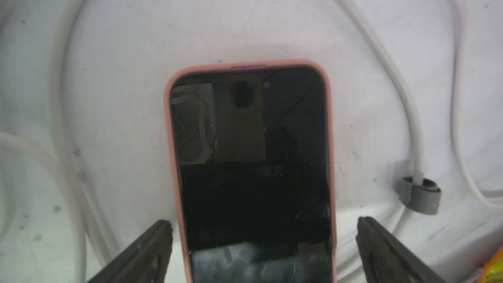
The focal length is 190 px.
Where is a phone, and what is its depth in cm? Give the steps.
Pixel: (231, 217)
Edges: (173, 181), (333, 172)
Size in the image = √((333 - 173)² + (181 - 172)²) = 160 px
Real size ≈ 7.3 cm
Distance from the camera = focal length × real size / size in the image = 190 × 7.3 / 160 = 8.7 cm
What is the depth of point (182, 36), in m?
0.09
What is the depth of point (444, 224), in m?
0.12
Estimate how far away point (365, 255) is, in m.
0.09
